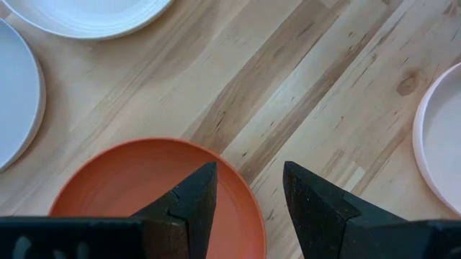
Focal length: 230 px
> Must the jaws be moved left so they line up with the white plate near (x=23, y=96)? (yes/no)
Yes.
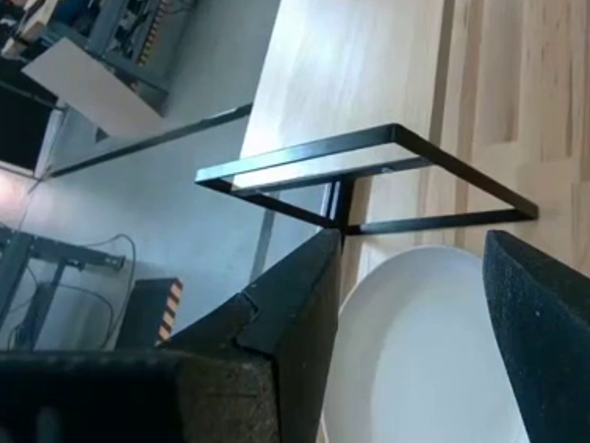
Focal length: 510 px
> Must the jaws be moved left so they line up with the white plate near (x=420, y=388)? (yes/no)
No.
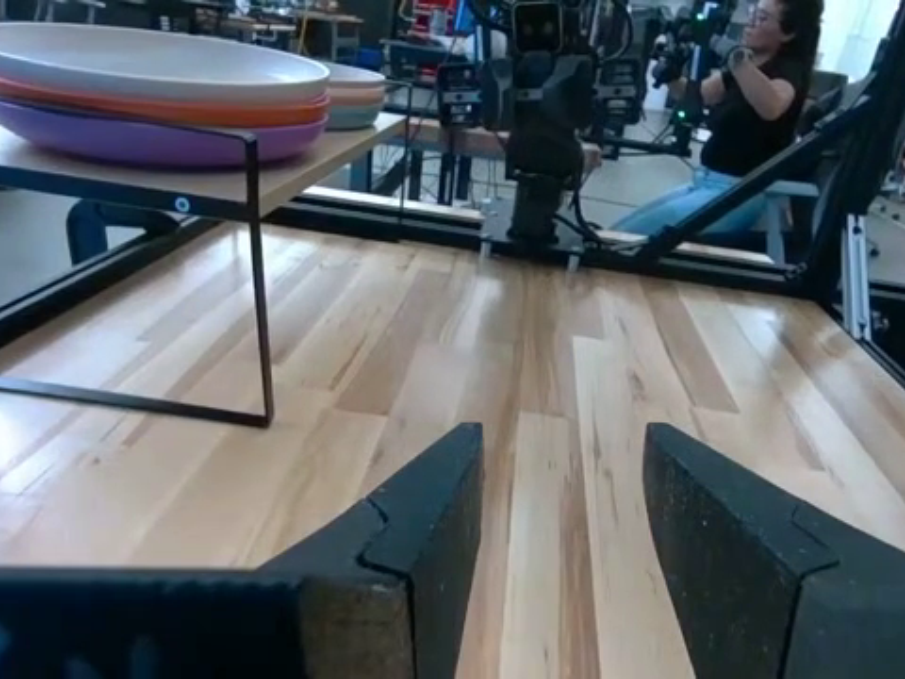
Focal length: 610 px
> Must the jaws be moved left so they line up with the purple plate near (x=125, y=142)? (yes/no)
Yes.
